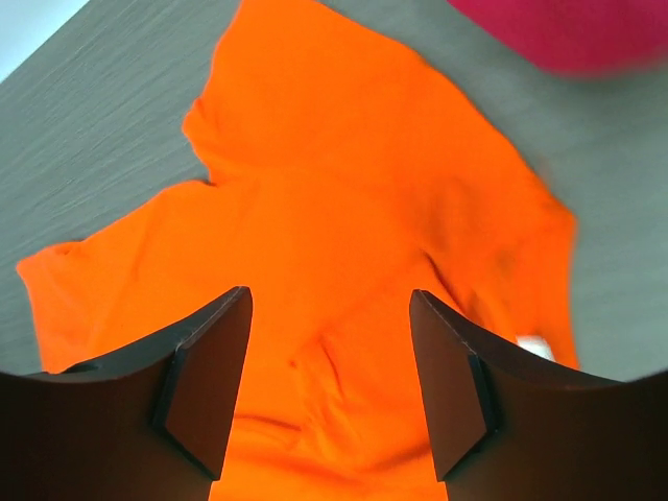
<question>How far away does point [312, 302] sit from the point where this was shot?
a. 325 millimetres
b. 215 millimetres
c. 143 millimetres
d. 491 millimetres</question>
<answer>a.</answer>
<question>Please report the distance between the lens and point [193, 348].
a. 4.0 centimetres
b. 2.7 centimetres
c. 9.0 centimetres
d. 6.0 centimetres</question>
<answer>c.</answer>
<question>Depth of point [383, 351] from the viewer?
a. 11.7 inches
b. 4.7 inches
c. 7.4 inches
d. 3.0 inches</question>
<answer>a.</answer>
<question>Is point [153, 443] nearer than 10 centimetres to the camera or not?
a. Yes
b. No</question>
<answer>a.</answer>
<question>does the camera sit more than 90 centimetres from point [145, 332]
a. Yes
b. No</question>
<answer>b.</answer>
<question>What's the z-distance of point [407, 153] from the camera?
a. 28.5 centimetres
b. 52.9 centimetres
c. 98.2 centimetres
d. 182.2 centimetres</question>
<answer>a.</answer>
